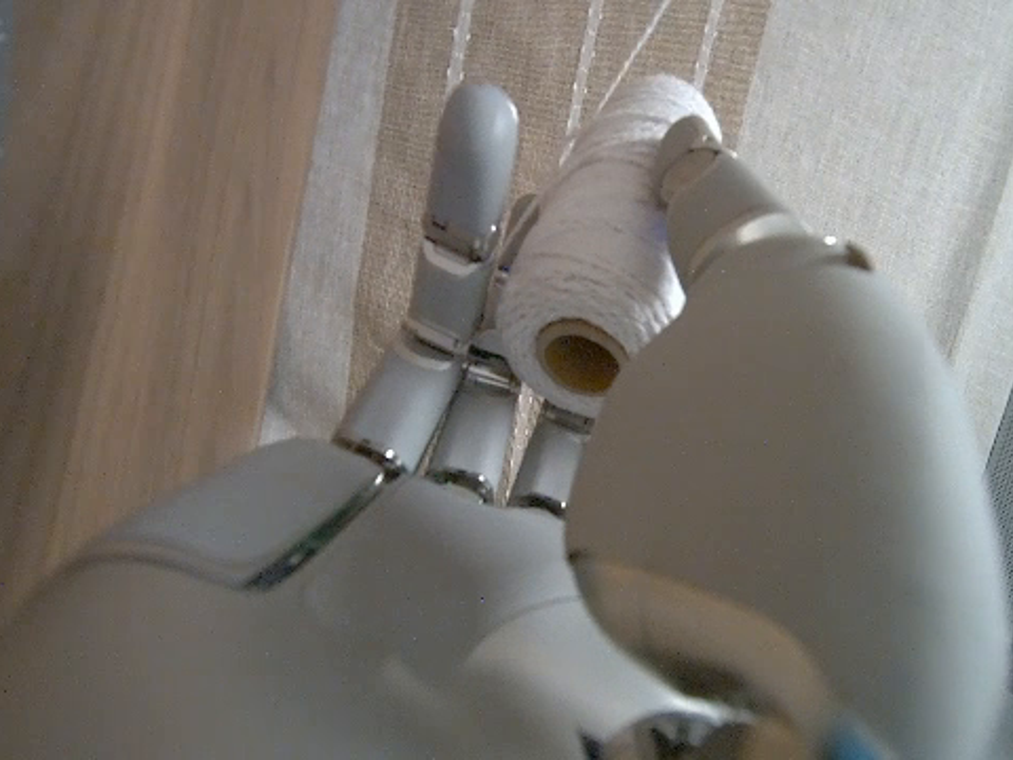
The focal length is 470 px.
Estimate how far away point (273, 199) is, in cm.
34.3
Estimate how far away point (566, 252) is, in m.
0.10
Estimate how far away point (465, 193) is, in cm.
10.1
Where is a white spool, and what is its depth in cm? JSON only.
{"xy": [594, 296], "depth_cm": 10.1}
